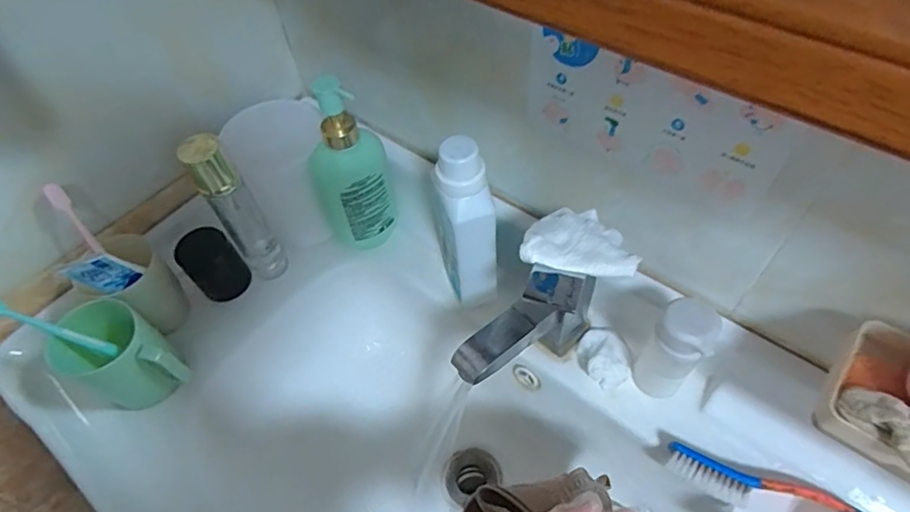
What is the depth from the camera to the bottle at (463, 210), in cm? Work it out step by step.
Opposite edges: (453, 135), (479, 302)
True size across the view ≈ 16.5 cm
Size in the image = √((479 − 453)² + (302 − 135)²) = 169 px
Focal length ≈ 520 px
Distance = focal length × true size / size in the image = 520 × 16.5 / 169 = 50.8 cm
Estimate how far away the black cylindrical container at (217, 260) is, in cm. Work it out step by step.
Opposite edges: (188, 232), (238, 297)
True size across the view ≈ 9.5 cm
Size in the image = √((238 − 188)² + (297 − 232)²) = 82 px
Distance = focal length × true size / size in the image = 520 × 9.5 / 82 = 60.2 cm
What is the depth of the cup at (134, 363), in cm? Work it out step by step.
Opposite edges: (67, 312), (164, 400)
True size across the view ≈ 12.8 cm
Size in the image = √((164 − 67)² + (400 − 312)²) = 131 px
Distance = focal length × true size / size in the image = 520 × 12.8 / 131 = 50.8 cm
